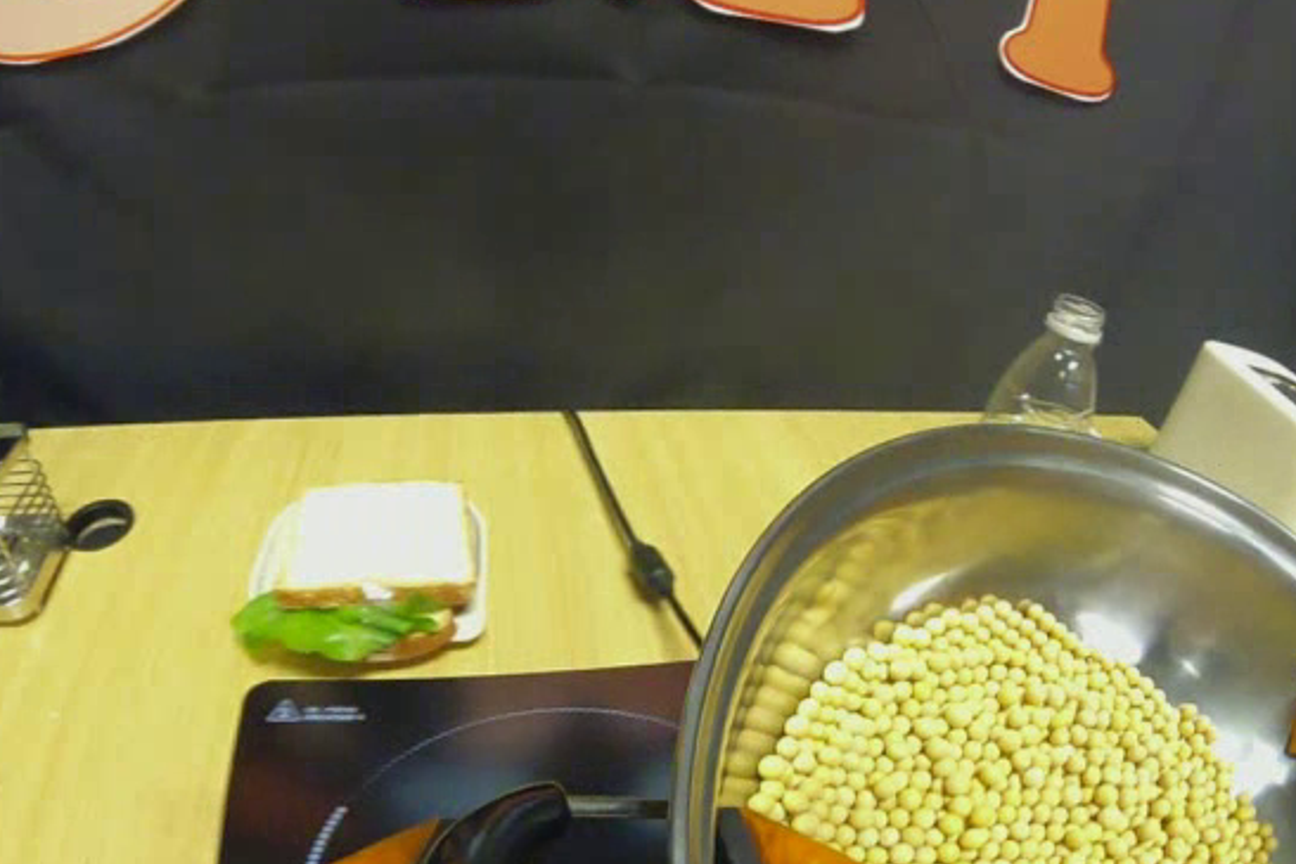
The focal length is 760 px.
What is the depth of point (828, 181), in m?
0.510
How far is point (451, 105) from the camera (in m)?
0.459
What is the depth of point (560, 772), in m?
0.291
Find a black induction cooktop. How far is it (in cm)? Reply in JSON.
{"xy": [366, 753], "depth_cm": 29.1}
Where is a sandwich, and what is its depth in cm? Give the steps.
Location: (366, 592)
Opposite edges: (269, 577), (477, 570)
Apparent size = √((477 − 269)² + (577 − 570)²) = 208 px
Actual size ≈ 11.4 cm
Distance = focal length × actual size / apparent size = 760 × 11.4 / 208 = 41.7 cm
